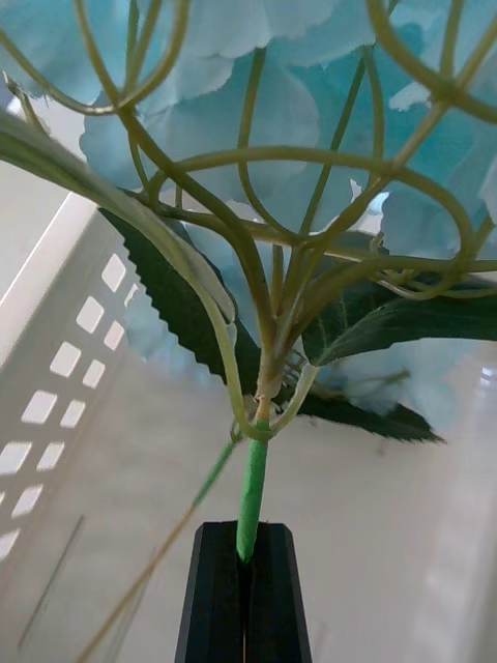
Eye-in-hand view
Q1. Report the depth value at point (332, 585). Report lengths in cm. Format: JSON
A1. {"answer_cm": 24.8}

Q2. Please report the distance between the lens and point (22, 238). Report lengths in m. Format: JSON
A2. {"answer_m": 0.284}

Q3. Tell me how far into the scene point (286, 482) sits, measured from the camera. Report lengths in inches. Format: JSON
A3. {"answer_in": 10.3}

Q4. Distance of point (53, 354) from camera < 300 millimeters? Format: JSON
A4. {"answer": true}

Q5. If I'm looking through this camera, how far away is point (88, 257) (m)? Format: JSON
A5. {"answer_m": 0.192}

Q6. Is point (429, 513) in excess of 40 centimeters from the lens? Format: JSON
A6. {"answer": false}

